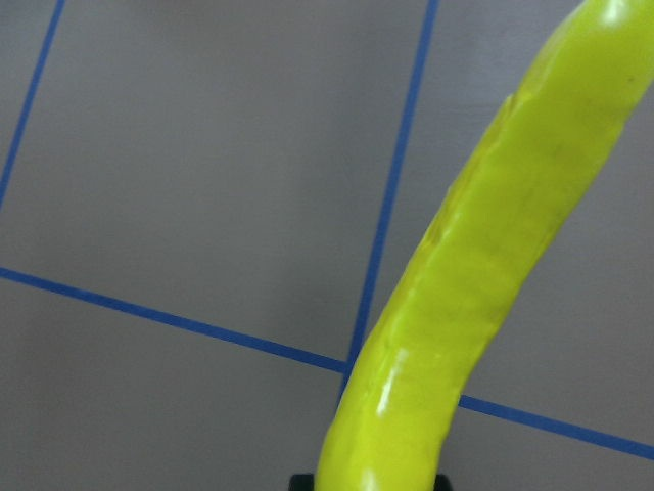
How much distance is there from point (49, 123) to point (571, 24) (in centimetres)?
51.7

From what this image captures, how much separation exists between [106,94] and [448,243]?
18.18 inches

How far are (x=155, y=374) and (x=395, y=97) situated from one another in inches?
13.39

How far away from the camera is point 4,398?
45.8 centimetres

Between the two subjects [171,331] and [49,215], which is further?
[49,215]

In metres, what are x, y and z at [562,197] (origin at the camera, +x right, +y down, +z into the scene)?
(0.072, -0.014, 0.144)

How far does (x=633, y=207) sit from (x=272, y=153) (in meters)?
0.32

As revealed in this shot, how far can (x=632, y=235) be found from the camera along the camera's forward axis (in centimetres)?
38.6

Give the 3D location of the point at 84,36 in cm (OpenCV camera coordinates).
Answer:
(-26.3, -22.4, 50.8)

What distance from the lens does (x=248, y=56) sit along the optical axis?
0.47 meters

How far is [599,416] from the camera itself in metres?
0.37

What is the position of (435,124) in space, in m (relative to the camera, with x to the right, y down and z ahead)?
(0.099, -0.108, 0.428)

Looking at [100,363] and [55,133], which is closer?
[100,363]

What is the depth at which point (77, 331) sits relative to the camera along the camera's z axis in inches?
17.95

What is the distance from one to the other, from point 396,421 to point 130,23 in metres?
0.52

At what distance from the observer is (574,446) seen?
36.9cm

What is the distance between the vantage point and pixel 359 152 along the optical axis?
1.432 ft

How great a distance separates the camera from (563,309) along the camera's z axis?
0.39 meters

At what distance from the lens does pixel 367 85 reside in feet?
1.46

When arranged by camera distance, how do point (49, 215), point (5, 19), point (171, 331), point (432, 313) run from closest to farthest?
1. point (432, 313)
2. point (171, 331)
3. point (49, 215)
4. point (5, 19)

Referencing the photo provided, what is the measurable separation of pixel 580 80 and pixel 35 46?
1.888 ft

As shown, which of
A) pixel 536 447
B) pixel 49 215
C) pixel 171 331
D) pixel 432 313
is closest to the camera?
pixel 432 313
